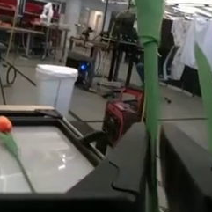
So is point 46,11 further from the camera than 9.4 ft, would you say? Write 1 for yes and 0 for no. 1
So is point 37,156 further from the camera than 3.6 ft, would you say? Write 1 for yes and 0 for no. 0
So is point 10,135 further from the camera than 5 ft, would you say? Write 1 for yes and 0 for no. 0
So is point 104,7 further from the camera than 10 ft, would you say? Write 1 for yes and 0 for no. 1
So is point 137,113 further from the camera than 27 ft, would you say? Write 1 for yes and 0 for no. 0
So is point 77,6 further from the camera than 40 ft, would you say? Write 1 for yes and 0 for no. 0
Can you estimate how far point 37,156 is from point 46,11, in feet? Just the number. 18
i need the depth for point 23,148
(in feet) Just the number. 2
